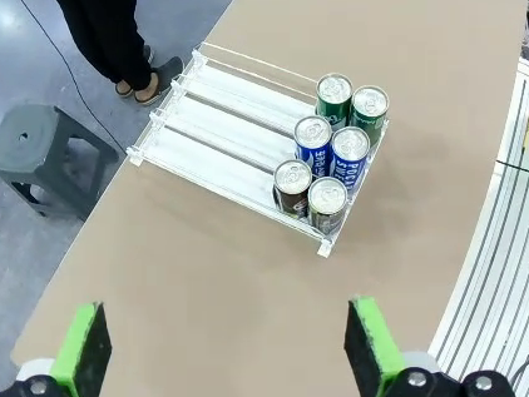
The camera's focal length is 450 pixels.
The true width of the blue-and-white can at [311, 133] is 4.4 cm.
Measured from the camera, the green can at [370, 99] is 60.6 cm away.
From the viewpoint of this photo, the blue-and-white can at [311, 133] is 60.2 cm away.
